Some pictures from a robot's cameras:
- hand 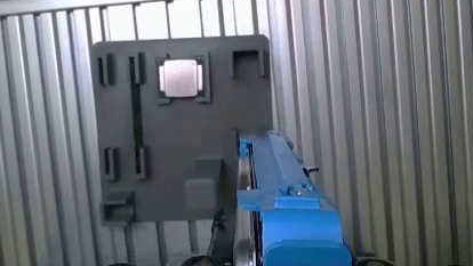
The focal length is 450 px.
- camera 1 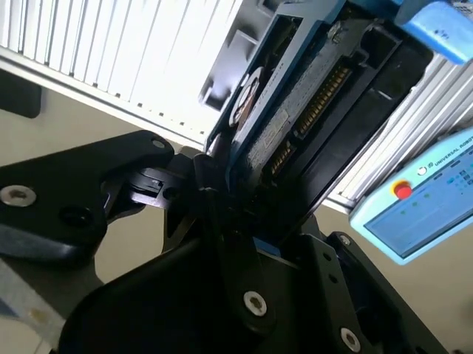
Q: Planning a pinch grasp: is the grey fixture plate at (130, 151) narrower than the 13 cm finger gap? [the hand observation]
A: no
